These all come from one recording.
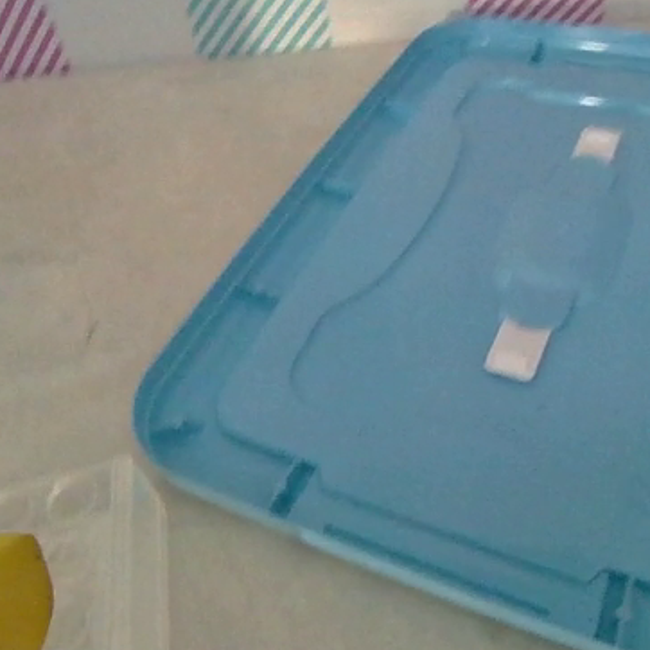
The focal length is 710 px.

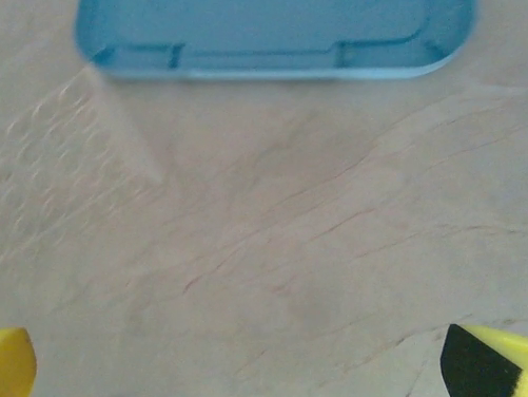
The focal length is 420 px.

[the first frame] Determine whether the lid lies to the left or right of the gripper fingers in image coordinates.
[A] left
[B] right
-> B
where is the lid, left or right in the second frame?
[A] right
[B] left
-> B
